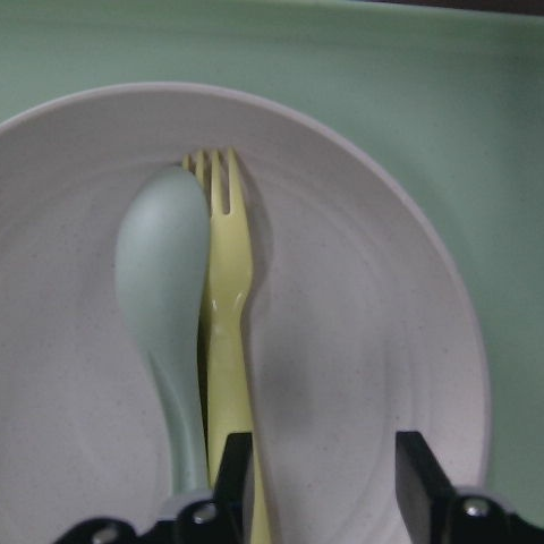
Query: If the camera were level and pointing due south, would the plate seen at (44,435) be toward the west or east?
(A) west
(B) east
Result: B
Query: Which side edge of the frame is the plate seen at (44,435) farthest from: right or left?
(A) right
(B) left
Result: A
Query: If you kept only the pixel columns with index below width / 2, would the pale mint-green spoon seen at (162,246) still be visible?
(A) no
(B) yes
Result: B
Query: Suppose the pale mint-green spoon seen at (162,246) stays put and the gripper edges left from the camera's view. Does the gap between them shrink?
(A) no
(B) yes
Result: B
